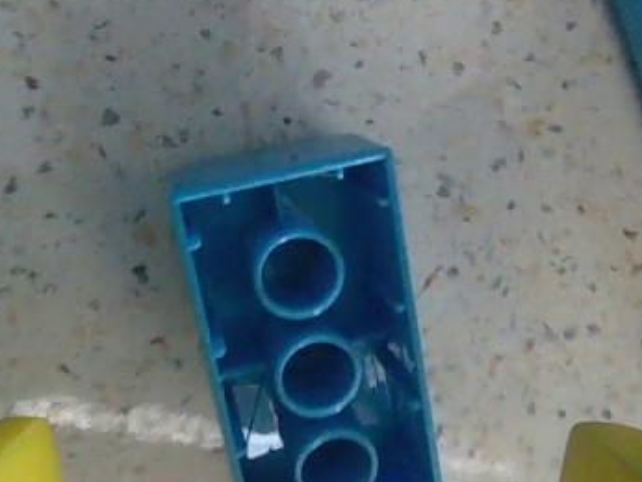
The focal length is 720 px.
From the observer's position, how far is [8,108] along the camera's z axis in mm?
109

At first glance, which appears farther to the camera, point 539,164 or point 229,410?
point 539,164

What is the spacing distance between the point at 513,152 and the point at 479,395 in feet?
0.154

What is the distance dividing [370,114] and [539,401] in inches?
2.63

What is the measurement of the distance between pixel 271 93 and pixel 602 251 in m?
0.070

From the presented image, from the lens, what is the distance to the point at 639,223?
13.9cm

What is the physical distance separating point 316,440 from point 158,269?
0.038 m

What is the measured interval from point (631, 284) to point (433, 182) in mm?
47

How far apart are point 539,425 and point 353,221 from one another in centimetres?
6.2

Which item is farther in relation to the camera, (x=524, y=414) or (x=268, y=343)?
(x=524, y=414)

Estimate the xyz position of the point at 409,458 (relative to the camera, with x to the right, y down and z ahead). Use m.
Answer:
(0.014, 0.035, 0.121)

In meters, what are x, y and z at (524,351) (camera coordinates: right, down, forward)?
(0.039, 0.021, 0.141)

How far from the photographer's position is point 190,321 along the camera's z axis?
0.125 metres

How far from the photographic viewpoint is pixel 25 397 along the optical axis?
0.398ft

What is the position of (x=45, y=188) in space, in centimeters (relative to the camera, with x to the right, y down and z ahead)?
(-4.4, -0.9, 11.3)

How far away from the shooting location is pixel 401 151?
0.125 metres

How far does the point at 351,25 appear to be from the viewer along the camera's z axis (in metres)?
0.118

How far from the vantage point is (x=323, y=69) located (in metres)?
0.118

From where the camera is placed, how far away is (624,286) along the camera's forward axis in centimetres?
14.2

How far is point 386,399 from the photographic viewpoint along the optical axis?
0.125 m

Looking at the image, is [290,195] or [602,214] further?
[602,214]
